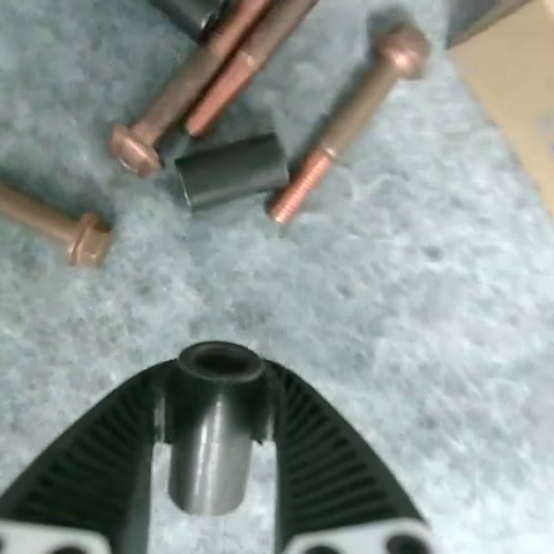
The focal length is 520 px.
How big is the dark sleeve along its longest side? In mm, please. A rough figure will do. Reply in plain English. The estimate for the length of the dark sleeve is 40 mm.
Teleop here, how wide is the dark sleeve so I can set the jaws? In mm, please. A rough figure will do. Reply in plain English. Side to side, the width of the dark sleeve is about 21 mm.
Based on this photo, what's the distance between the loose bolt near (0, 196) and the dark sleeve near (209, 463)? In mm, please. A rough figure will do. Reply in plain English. The real-world distance between the loose bolt and the dark sleeve is approximately 106 mm.
